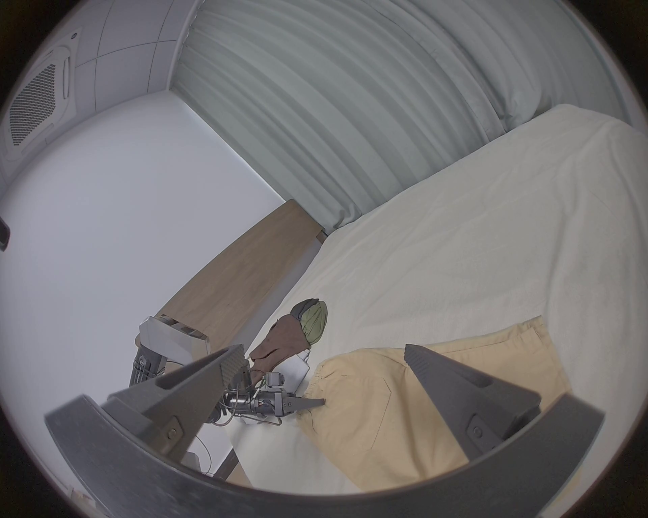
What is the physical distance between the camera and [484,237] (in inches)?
12.49

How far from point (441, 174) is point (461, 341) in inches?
37.27

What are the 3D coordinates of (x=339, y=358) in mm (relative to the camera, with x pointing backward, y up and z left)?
(-335, -205, -33)

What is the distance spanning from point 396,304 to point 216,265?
99.2 cm

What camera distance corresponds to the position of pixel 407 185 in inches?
40.61

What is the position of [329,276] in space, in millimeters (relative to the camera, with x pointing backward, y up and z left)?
(-837, -80, -29)

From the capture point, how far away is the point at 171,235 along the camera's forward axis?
2.889 feet

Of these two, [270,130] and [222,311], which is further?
[270,130]

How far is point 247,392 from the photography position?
278 mm

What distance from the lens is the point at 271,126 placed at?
1103mm

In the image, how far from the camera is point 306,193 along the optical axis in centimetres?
137.4

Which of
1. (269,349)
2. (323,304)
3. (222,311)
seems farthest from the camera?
(222,311)

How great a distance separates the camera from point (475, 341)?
0.194 m

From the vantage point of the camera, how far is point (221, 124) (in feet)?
3.867

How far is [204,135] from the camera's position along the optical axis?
1193mm

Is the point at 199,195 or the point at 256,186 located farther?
the point at 256,186

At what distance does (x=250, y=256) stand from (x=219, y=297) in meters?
0.331

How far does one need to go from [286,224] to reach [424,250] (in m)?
1.092

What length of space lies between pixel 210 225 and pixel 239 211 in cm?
25.5

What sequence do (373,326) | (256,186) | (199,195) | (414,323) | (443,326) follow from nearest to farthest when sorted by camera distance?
(443,326), (414,323), (373,326), (199,195), (256,186)

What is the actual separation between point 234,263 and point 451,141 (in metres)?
1.495

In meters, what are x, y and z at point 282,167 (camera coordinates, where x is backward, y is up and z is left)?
(-1.295, 0.746, 0.329)

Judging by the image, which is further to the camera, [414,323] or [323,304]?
[323,304]
